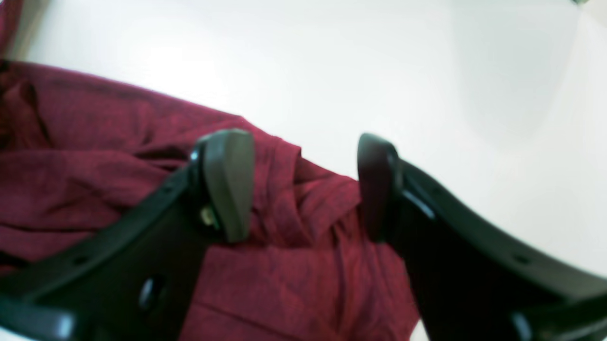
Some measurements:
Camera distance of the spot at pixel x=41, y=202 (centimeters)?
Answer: 16.1 cm
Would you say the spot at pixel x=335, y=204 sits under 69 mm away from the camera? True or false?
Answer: false
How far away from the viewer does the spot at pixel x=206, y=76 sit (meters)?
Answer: 0.214 m
